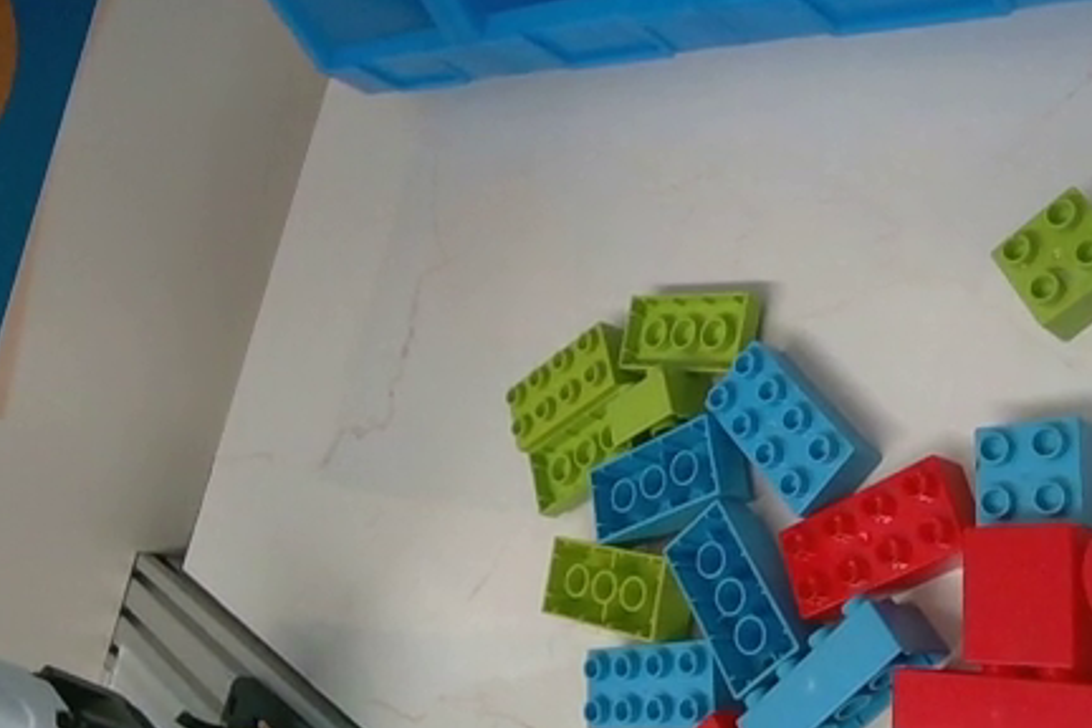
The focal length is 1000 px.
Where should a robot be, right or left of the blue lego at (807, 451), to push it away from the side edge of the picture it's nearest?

right

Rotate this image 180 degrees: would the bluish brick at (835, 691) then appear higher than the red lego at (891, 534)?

yes

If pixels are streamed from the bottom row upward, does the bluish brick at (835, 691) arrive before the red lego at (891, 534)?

yes

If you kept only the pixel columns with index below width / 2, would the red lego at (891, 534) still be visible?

no

